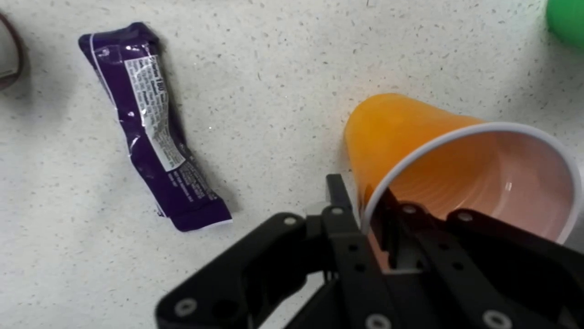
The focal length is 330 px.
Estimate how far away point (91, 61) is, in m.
0.198
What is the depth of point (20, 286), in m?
0.288
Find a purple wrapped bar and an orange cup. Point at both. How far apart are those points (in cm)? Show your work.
Purple wrapped bar: at (141, 123), depth ≈ 20.0 cm
Orange cup: at (388, 132), depth ≈ 15.5 cm
Difference in the image plane ≈ 13.6 cm
Depth difference = 20.0 - 15.5 = 4.5 cm
Distance = sqrt(difference in the image plane^2 + depth difference^2) = sqrt(13.6^2 + 4.5^2) = 14.3 cm
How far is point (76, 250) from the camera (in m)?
0.276
